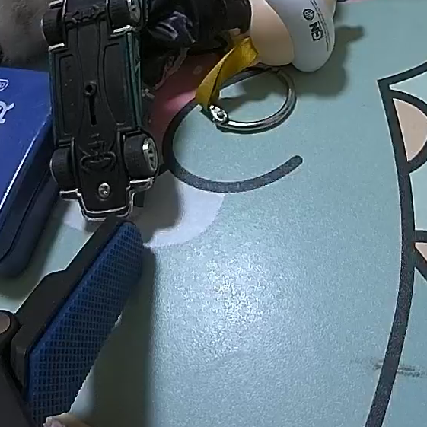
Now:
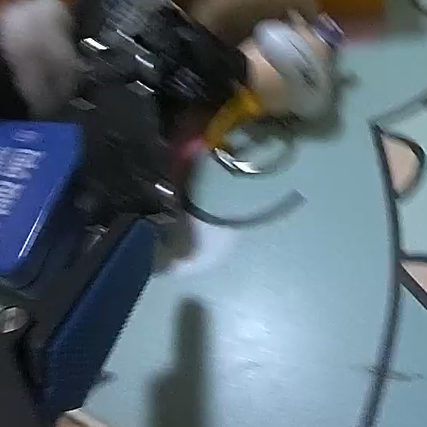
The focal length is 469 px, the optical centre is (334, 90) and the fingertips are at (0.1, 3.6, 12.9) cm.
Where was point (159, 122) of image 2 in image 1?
[143, 69]
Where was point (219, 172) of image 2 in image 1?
[210, 129]
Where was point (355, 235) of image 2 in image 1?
[362, 207]
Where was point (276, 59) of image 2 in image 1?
[283, 8]
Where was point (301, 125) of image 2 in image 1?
[302, 80]
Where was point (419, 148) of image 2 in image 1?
out of view
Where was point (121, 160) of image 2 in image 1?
[100, 113]
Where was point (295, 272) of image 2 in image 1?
[294, 248]
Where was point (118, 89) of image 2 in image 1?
[99, 32]
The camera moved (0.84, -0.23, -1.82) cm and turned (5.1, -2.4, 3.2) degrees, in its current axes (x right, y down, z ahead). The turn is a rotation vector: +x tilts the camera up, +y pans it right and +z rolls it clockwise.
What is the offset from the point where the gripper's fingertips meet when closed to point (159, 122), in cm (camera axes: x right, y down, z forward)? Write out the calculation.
Match in image 1: (143, 69)
Lens distortion: too large to triangulate
Depth by eye ≈ 15.5 cm
Right of the camera ≈ -6.1 cm
Down from the camera ≈ 1.1 cm
From the fingertips = (right, down, depth) - fingertips = (-6.1, 1.1, 15.5) - (0.1, 3.6, 12.9) = (-6.2, -2.5, 2.6) cm
Between the fingers? no
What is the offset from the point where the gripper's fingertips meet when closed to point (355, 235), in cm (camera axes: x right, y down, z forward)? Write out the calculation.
Match in image 1: (362, 207)
Lens distortion: small
Without the rotation = (362, 207) rotated by (-5.1, 2.4, -3.2) degrees = (391, 251)
Shift in x = 391 - 355 = 36 px
Pixels from centre = 391 - 334 = 57 px
Depth = (focal length · move right - pixels from centre · move ahead) / shift = (469 · 0.84 - 57 · (-1.82)) / 36 = (393.96 - (-103.74)) / 36 = 497.7 / 36 = 13.8 cm
Right of the camera ≈ 0.7 cm
Down from the camera ≈ 4.4 cm
From the fingertips = (right, down, depth) - fingertips = (0.7, 4.4, 13.8) - (0.1, 3.6, 12.9) = (0.6, 0.8, 0.9) cm
Between the fingers? maybe
